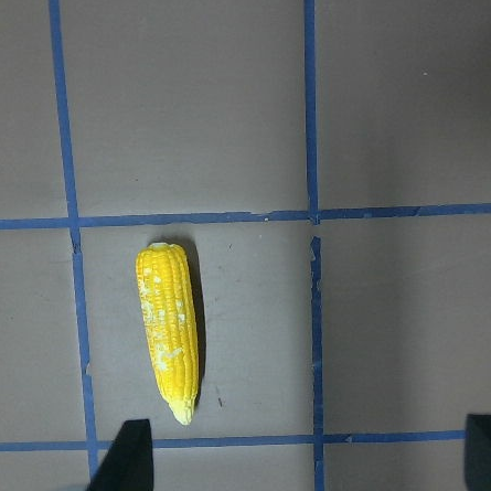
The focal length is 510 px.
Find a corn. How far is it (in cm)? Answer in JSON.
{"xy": [162, 265], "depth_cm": 47.2}
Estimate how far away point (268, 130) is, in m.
0.498
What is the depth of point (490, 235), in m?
0.512
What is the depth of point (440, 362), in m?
0.532
